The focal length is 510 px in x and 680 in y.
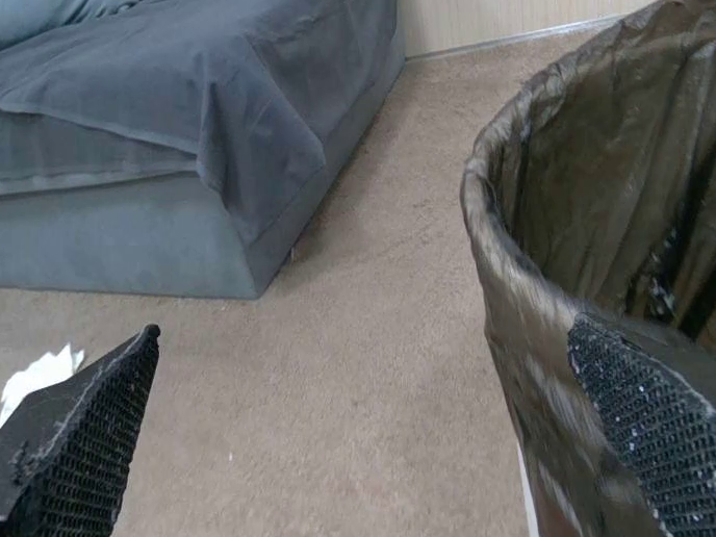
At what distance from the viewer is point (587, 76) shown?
1.118 feet

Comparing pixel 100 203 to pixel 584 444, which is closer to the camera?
pixel 584 444

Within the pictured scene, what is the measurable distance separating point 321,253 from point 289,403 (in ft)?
0.839

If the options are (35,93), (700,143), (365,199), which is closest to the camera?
(700,143)

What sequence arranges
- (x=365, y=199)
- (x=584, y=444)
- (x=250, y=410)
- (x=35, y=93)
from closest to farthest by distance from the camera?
(x=584, y=444), (x=250, y=410), (x=35, y=93), (x=365, y=199)

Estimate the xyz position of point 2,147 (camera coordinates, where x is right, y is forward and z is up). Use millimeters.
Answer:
(-564, 774, 145)

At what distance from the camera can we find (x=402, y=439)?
1.745ft

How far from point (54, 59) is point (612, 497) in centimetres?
90.2

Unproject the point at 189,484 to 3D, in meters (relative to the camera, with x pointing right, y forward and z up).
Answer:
(-0.189, 0.555, -0.182)

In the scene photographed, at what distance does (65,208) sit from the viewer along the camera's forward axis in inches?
32.29

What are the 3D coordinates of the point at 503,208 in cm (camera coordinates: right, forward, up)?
(9.0, 32.7, 2.8)

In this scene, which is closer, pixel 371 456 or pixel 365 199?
pixel 371 456

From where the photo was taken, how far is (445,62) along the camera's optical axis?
123.7 cm

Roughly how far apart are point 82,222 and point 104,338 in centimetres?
15.2

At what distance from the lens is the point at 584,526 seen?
0.225 metres

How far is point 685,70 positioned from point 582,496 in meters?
0.231

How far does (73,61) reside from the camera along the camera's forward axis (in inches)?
28.51

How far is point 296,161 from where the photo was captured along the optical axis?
2.200 ft

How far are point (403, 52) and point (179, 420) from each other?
0.919 metres

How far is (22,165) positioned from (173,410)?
413 millimetres

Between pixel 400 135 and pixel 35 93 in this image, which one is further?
pixel 400 135

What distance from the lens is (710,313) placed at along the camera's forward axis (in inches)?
14.86

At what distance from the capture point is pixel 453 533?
1.470ft
